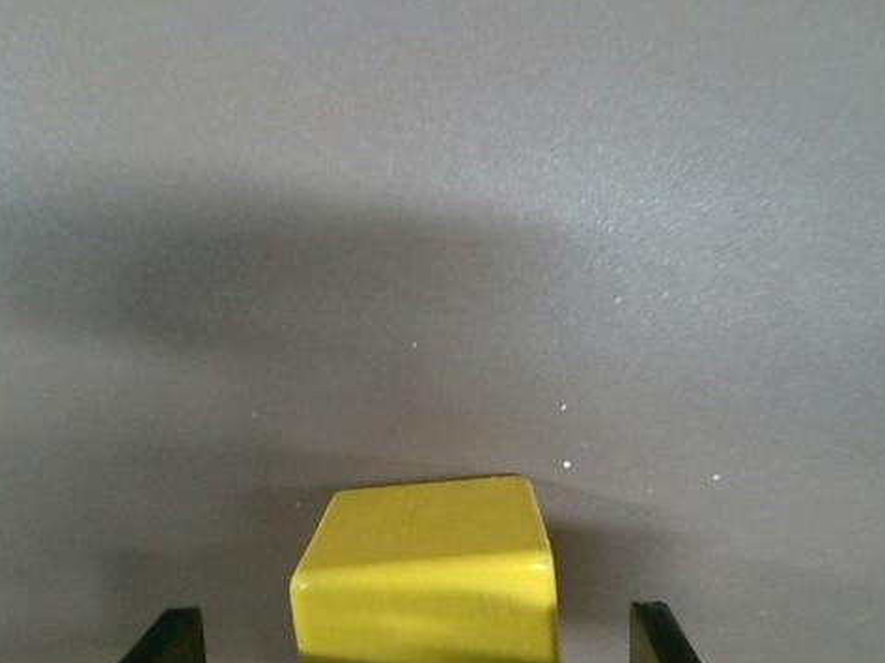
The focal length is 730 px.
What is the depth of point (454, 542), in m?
0.141
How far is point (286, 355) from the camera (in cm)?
17.7
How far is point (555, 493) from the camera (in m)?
0.181
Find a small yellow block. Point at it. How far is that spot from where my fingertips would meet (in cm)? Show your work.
Where the fingertips would meet: pixel (418, 620), depth ≈ 16.4 cm
Small yellow block: pixel (421, 583), depth ≈ 13.1 cm
Ahead = object depth − fingertip depth = 13.1 − 16.4 = -3.3 cm
Right of the fingertips ≈ 0.3 cm
Down from the fingertips ≈ -1.9 cm
Distance = √(ahead² + right² + down²) = √((-3.3)² + 0.3² + (-1.9)²) = 3.8 cm
